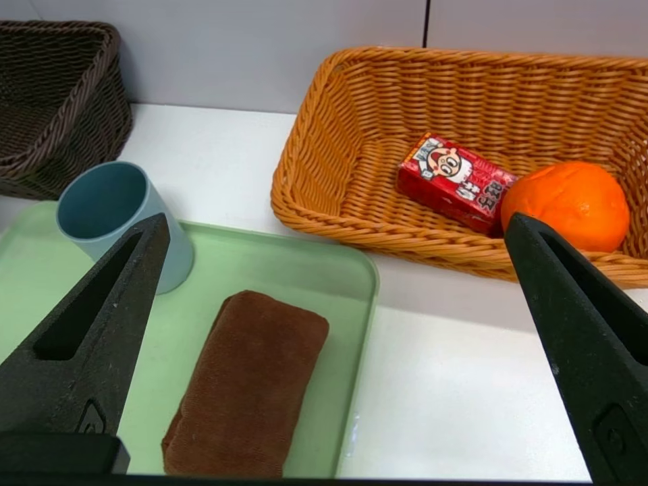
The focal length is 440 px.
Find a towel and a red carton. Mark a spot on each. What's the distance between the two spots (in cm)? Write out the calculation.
Towel: at (227, 441), depth ≈ 26.4 cm
Red carton: at (448, 177), depth ≈ 35.6 cm
Offset across the image ≈ 24.0 cm
Depth offset = 35.6 - 26.4 = 9.2 cm
Distance = sqrt(offset across the image^2 + depth offset^2) = sqrt(24.0^2 + 9.2^2) = 25.7 cm
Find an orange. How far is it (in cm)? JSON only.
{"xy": [568, 193], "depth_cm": 28.2}
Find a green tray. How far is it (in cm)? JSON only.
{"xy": [319, 275], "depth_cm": 37.5}
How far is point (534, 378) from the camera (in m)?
0.309
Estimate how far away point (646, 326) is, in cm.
7.8
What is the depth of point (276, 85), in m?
0.461
